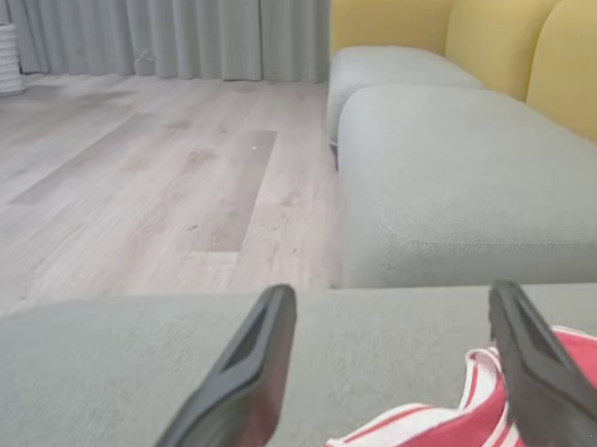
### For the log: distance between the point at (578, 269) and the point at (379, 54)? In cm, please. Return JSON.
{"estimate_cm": 191}

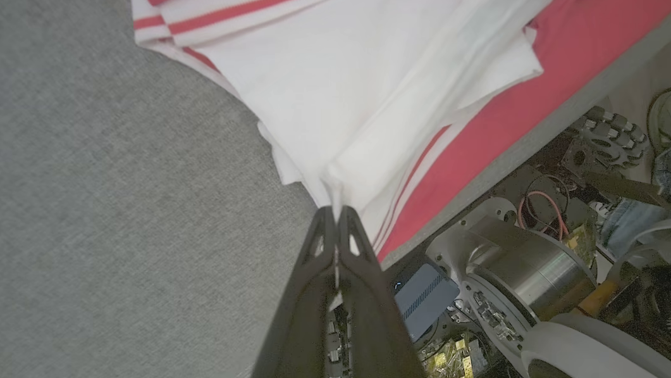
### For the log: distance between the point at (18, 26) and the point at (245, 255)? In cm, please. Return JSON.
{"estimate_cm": 13}

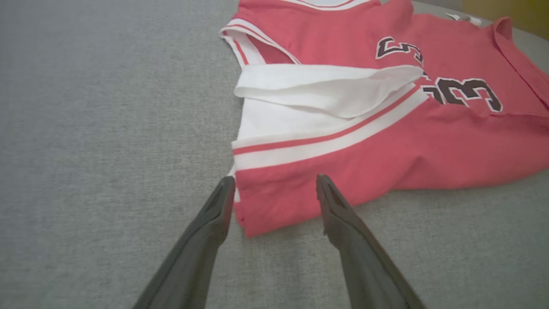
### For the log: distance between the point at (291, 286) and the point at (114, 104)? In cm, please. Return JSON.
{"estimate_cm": 17}

